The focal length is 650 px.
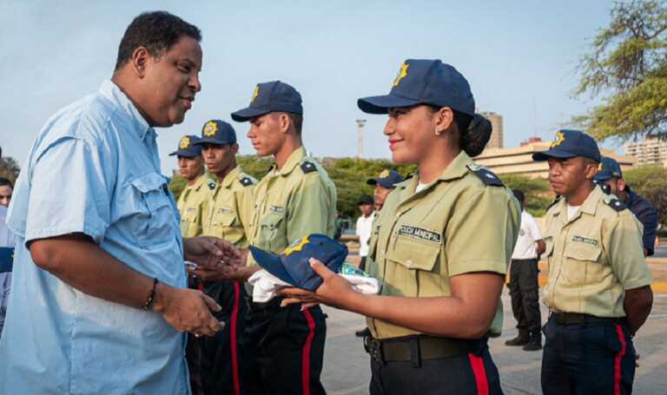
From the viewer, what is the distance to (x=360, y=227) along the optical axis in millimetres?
11203

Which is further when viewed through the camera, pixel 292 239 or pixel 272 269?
pixel 292 239

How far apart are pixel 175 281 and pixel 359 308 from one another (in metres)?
0.65

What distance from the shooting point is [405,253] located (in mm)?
2328

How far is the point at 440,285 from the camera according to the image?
7.53 feet

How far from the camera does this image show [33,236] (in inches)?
74.5

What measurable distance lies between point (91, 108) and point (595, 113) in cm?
1726

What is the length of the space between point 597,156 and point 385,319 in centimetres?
239

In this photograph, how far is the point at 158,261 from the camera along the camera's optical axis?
2.18 m

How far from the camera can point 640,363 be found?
6.45 m

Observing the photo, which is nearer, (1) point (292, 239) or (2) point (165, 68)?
(2) point (165, 68)

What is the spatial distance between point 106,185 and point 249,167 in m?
42.3

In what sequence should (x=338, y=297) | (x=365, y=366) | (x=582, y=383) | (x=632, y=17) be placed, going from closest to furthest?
(x=338, y=297)
(x=582, y=383)
(x=365, y=366)
(x=632, y=17)

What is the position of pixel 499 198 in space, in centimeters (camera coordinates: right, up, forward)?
(58, 0, 227)

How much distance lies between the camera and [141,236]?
2.15 meters

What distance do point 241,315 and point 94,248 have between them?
9.82 ft

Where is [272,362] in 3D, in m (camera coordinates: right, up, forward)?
(-0.37, -0.99, 3.93)

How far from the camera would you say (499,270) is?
7.07 feet

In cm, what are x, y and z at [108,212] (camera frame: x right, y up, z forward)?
(-70, -5, 203)

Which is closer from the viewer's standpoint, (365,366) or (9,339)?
(9,339)

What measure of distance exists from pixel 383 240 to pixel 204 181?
14.3 feet

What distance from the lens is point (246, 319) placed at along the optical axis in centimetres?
430

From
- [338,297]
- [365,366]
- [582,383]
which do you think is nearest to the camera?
[338,297]
